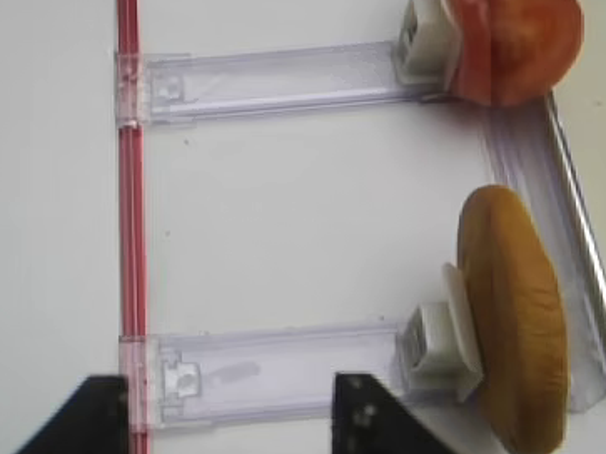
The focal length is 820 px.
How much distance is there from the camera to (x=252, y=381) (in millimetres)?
329

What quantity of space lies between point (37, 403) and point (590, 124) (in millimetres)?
270

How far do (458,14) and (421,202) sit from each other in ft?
0.26

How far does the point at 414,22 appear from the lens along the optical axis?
367 mm

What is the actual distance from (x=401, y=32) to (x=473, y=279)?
5.62 inches

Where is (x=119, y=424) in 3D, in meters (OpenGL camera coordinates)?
(-0.024, -0.026, -0.104)

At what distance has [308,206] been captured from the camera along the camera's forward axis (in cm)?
36.3

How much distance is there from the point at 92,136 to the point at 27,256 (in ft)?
0.21

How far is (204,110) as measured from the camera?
1.254 ft

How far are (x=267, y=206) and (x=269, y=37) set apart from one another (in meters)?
0.09

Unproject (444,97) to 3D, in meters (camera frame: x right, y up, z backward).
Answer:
(0.065, 0.060, -0.388)

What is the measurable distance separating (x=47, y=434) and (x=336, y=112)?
0.30 m

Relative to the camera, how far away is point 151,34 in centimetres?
40.0

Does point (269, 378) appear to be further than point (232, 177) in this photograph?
No

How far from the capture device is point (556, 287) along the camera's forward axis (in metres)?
0.25

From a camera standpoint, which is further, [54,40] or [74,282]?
[54,40]

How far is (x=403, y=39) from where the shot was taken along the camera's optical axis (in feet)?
1.25

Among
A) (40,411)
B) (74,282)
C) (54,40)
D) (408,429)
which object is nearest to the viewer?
(408,429)

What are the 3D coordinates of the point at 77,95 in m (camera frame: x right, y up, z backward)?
(-0.107, 0.063, -0.383)

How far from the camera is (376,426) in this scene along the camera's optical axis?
0.10m

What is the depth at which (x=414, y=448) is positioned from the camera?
94 mm

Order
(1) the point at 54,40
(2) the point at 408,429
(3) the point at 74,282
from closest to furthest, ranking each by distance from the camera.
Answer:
(2) the point at 408,429 → (3) the point at 74,282 → (1) the point at 54,40
